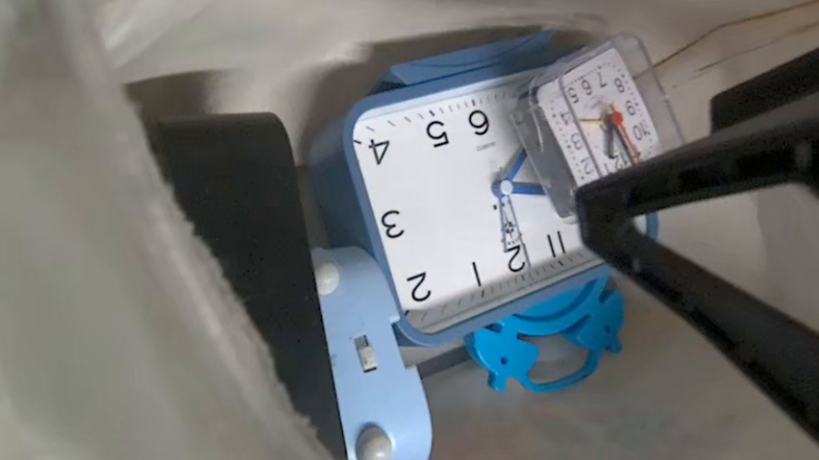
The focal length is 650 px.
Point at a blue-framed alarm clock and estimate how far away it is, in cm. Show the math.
Position in the image: (427, 187)
Edges: (421, 61), (488, 326)
Apparent size = sqrt((488 - 421)**2 + (326 - 61)**2) = 273 px
Physical size ~ 10.7 cm
Depth = focal length * physical size / apparent size = 650 * 10.7 / 273 = 25.5 cm
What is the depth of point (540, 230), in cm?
28.3
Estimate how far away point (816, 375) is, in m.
0.12
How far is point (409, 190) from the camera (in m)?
0.26
